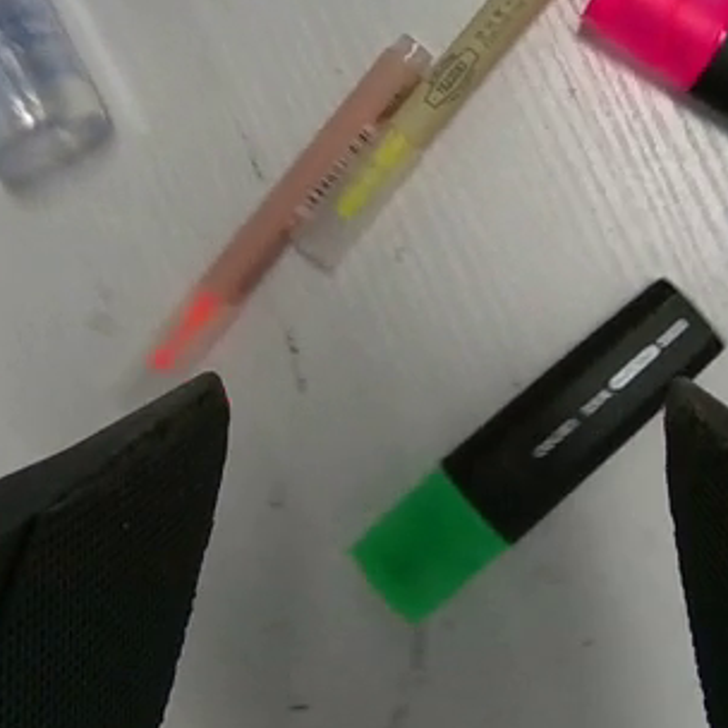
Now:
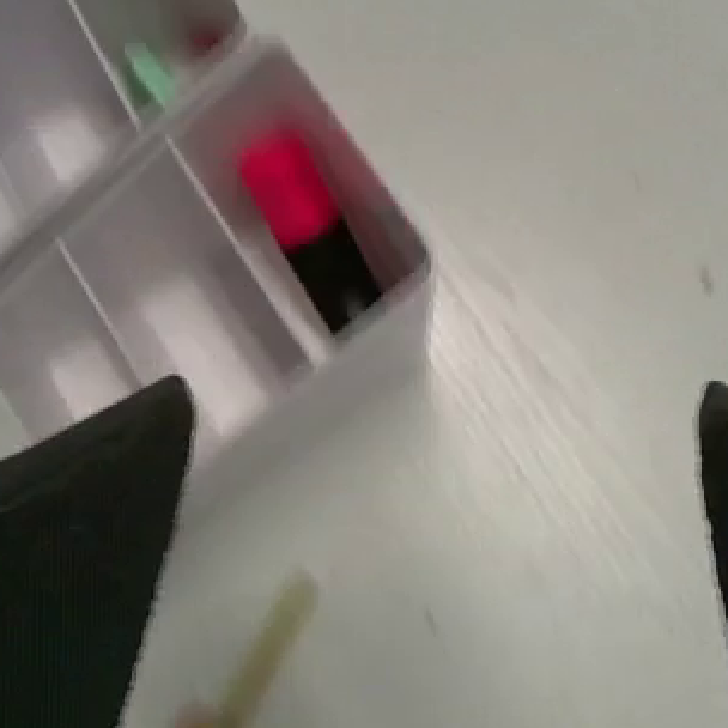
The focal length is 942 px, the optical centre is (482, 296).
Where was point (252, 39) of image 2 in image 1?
out of view
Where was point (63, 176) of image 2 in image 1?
out of view
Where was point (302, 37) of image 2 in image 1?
out of view
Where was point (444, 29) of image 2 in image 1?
out of view
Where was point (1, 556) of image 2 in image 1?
on the gripper
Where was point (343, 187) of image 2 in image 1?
out of view
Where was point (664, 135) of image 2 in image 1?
out of view
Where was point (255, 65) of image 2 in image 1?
out of view
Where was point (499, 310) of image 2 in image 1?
out of view
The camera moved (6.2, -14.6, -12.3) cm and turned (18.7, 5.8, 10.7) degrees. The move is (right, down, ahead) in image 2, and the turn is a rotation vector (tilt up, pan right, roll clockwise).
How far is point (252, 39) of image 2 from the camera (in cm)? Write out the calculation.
Match in image 1: out of view, so can't triangulate
Estimated depth ≈ 30.4 cm
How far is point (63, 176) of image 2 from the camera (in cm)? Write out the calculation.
Match in image 1: out of view, so can't triangulate
Estimated depth ≈ 42.2 cm
